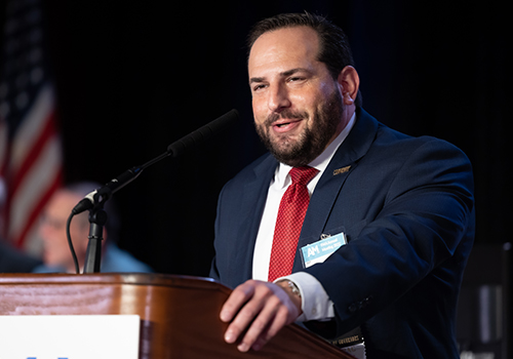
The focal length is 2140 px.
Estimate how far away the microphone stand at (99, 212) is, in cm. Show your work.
Edge pixels: (168, 150), (91, 272)
Real span parallel to the image plane ≈ 20.9 cm
Span in pixels = √((168 − 91)² + (272 − 150)²) = 144 px
Depth = focal length × real span / span in pixels = 2140 × 20.9 / 144 = 310.6 cm
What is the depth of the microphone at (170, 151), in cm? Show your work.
Edge pixels: (72, 212), (237, 112)
Real span parallel to the image plane ≈ 28.4 cm
Span in pixels = √((237 − 72)² + (212 − 112)²) = 193 px
Depth = focal length × real span / span in pixels = 2140 × 28.4 / 193 = 314.9 cm
